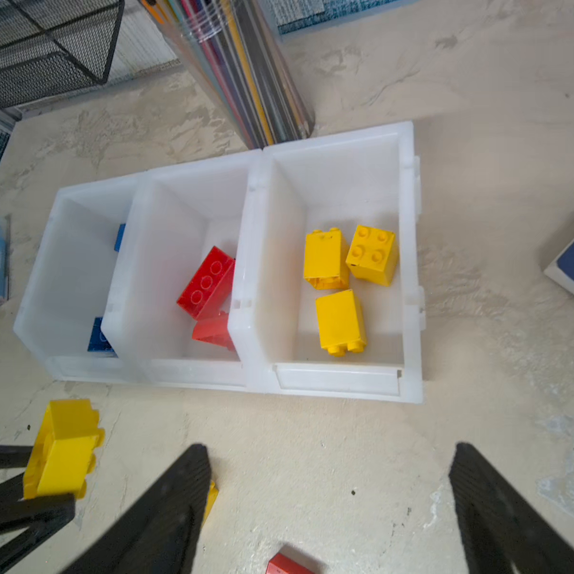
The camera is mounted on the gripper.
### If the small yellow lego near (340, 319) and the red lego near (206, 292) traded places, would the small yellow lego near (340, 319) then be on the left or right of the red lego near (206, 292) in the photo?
left

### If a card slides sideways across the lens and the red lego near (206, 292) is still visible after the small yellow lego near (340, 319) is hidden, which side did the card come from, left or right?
right

